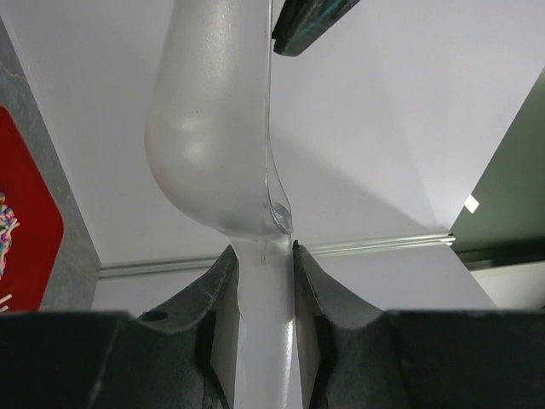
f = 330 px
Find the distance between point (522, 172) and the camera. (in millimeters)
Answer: Roughly 1378 mm
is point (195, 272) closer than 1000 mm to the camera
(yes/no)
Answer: Yes
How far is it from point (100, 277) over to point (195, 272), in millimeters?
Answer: Roughly 212 mm
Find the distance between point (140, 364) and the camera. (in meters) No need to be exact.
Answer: Roughly 0.04 m
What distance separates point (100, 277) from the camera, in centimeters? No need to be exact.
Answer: Roughly 76 cm
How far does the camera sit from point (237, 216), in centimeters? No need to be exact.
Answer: Roughly 15 cm
